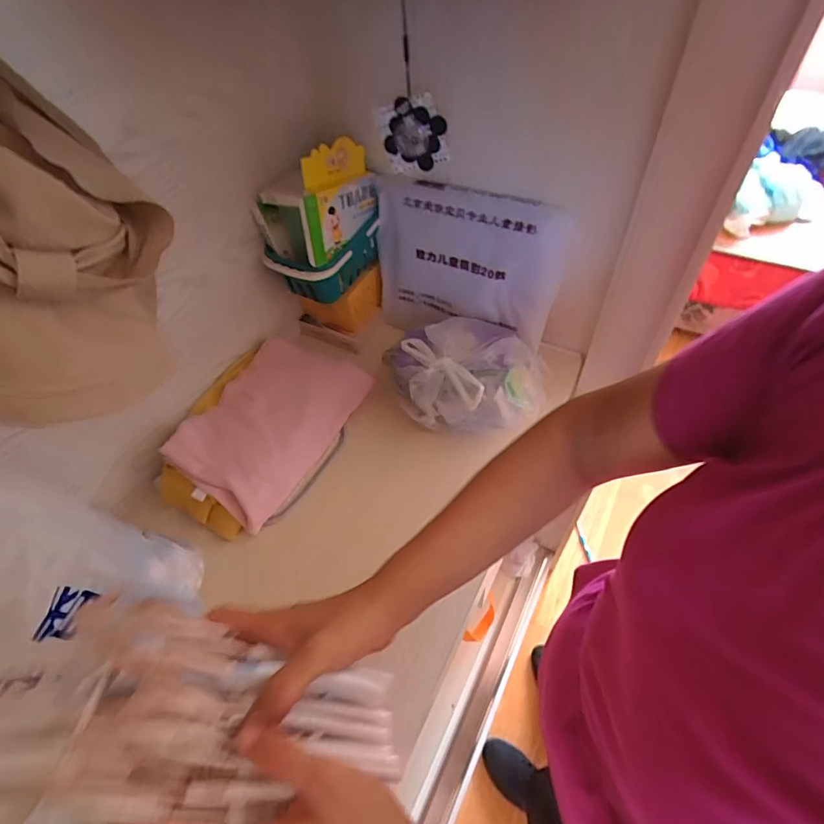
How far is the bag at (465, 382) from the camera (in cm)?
70.3
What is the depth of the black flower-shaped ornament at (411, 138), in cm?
55.2
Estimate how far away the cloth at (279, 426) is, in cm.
69.7
